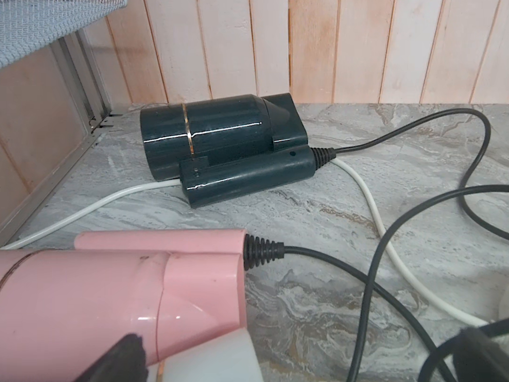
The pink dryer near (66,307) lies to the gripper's left.
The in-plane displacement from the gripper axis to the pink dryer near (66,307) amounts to 113 millimeters left and 38 millimeters down.
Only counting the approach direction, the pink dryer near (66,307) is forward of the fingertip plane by 45 millimeters.
